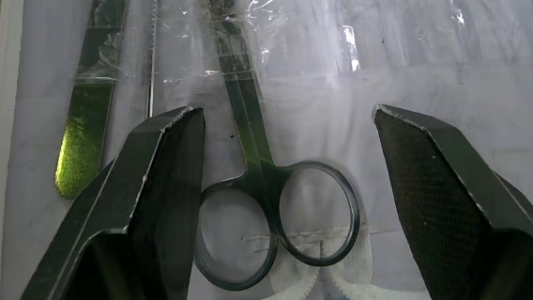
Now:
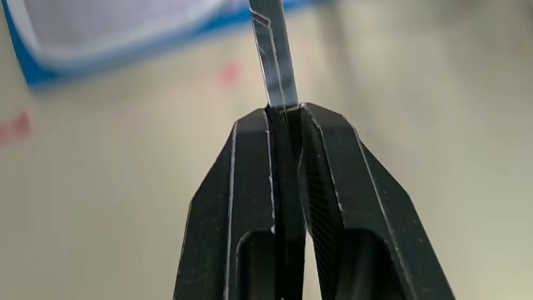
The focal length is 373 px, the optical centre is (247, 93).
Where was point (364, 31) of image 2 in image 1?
out of view
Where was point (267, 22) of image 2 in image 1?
moved
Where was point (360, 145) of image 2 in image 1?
on the gripper
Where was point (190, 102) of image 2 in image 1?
out of view
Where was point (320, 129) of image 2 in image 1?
on the gripper
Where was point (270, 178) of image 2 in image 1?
on the gripper
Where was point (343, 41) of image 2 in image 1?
out of view
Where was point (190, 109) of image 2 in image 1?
out of view
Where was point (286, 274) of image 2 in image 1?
on the gripper
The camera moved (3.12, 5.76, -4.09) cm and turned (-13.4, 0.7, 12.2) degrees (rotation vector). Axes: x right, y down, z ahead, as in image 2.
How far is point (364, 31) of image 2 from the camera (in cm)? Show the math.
Same point in image 1: out of view, so can't triangulate
Estimated depth: about 15.2 cm
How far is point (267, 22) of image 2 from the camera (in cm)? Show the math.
Same point in image 1: it moved, so can't triangulate
Estimated depth: about 9.7 cm
